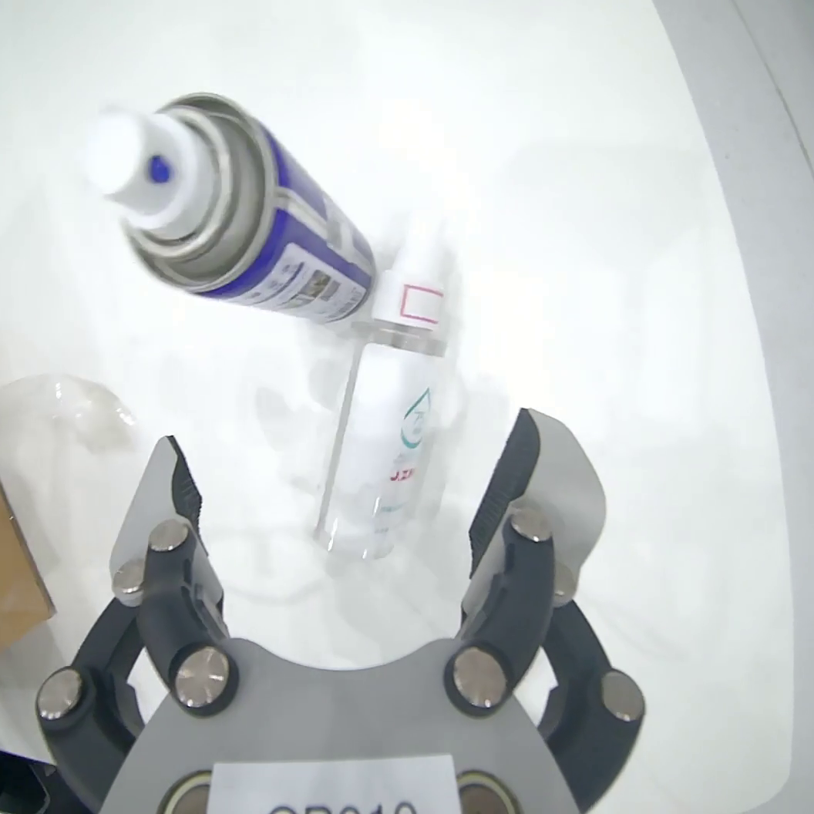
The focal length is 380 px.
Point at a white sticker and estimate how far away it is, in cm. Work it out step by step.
Location: (339, 786)
Opposite edges: (210, 783), (456, 783)
Apparent span = 456 - 210 = 246 px
True span ≈ 3.2 cm
Depth = focal length · true span / apparent span = 380 · 3.2 / 246 = 4.9 cm
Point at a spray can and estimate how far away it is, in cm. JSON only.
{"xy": [307, 287], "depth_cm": 11.6}
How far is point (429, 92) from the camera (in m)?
0.149
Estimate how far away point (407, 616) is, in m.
0.200
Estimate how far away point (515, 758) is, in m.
0.050
